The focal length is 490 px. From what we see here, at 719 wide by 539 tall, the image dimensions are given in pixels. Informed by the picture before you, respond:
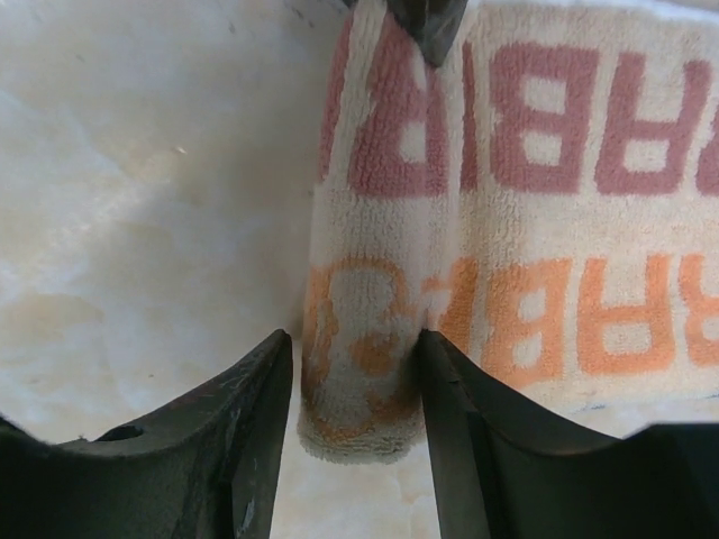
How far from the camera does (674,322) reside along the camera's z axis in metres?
0.17

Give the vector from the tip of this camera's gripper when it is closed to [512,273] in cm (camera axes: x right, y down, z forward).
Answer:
(4.8, -2.0, 0.1)

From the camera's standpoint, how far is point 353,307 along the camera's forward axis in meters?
0.12

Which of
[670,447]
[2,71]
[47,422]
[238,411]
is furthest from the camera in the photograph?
[47,422]

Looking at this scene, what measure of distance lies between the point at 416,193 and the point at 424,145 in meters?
0.01

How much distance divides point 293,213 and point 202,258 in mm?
29

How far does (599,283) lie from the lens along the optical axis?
0.16 meters

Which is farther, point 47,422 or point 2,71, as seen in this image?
point 47,422

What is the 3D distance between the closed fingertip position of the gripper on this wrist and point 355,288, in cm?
3.2

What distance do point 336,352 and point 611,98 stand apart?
0.11 m

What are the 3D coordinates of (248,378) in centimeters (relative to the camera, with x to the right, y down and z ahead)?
(-2.3, 2.3, 10.1)

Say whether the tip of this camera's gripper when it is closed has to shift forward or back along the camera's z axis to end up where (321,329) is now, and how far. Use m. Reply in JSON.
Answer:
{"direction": "back", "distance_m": 0.024}

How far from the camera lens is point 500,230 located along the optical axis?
147 millimetres

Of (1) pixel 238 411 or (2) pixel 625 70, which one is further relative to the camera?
(2) pixel 625 70

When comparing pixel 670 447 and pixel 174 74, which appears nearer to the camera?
pixel 670 447

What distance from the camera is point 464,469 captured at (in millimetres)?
80

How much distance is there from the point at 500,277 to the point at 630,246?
49 millimetres

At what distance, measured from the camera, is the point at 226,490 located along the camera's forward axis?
0.241 feet

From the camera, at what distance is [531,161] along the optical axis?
0.14 metres

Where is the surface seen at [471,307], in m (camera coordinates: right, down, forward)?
(0.035, 0.012, 0.150)

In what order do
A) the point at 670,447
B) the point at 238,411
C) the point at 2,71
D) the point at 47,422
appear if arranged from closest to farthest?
the point at 670,447
the point at 238,411
the point at 2,71
the point at 47,422

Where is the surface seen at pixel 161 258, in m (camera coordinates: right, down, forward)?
(-0.055, -0.003, 0.137)

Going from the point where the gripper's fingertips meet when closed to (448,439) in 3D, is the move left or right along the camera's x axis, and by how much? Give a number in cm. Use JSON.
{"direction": "right", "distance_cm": 1.8}

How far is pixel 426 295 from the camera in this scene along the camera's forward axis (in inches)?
5.29

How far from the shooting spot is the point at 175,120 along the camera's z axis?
0.13 metres

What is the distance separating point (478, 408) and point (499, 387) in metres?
0.01

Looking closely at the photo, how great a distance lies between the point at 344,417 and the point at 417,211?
5.7 centimetres
